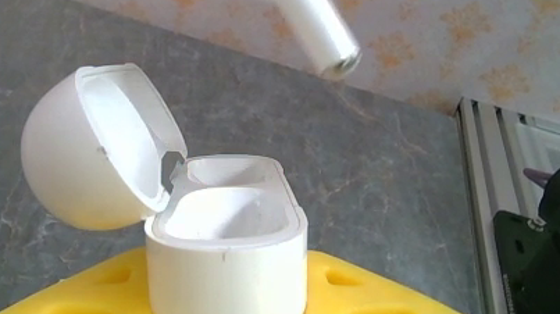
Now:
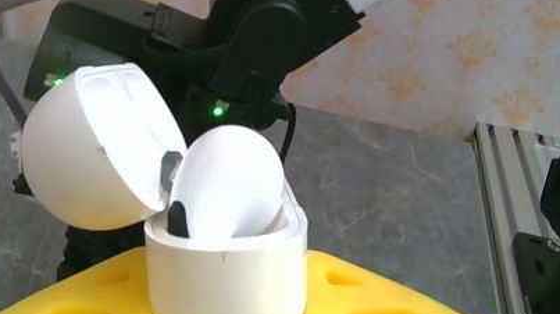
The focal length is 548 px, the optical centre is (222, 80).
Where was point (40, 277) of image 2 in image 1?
[9, 226]
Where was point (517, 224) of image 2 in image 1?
[498, 202]
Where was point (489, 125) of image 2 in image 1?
[474, 101]
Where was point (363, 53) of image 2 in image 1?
[355, 17]
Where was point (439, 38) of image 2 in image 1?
[435, 8]
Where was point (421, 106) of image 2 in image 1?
[408, 76]
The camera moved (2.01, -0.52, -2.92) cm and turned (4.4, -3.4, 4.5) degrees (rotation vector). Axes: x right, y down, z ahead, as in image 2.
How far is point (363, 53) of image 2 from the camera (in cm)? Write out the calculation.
Match in image 1: (355, 17)
Lens distortion: small
Without the rotation = (355, 17) rotated by (-4.4, 3.4, -4.5) degrees = (385, 47)
Parallax in x = 385 - 363 = 22 px
Pixels from centre = 385 - 222 = 163 px
Depth = (focal length × move right - pixels from centre × move ahead) / parallax = (548 × 2.01 - 163 × (-2.92)) / 22 = (1101.48 - (-475.96)) / 22 = 1577.44 / 22 = 71.7 cm
